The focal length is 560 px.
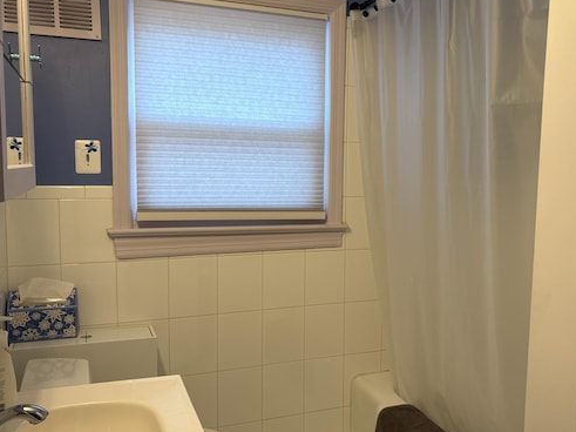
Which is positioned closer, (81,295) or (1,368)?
(1,368)

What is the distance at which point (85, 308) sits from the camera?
2221 millimetres

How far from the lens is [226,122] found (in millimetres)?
2350

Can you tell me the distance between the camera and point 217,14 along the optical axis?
231 centimetres

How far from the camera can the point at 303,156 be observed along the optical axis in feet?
8.14

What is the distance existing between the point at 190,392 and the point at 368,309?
0.90 metres

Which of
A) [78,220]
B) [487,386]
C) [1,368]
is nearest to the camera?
[1,368]

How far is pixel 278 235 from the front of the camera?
245 centimetres

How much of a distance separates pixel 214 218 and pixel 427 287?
0.92 m

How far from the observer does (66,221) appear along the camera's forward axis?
219 centimetres

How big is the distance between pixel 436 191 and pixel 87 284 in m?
1.40

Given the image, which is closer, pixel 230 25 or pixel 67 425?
pixel 67 425

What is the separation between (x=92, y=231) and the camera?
222 centimetres

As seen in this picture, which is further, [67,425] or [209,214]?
[209,214]

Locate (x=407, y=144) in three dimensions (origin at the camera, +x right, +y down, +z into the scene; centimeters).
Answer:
(47, -28, 218)

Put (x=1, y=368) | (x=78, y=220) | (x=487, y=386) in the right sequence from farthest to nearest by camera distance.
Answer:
1. (x=78, y=220)
2. (x=487, y=386)
3. (x=1, y=368)

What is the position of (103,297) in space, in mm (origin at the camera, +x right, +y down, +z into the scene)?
(-729, 324, 2246)

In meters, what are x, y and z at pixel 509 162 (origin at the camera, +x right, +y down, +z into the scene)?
(0.68, -0.16, 1.68)

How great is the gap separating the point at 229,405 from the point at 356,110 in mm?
1426

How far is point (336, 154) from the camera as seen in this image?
2513 mm

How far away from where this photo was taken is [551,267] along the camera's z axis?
0.85 m

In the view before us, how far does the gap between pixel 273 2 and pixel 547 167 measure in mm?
1768

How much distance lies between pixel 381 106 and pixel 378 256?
645mm
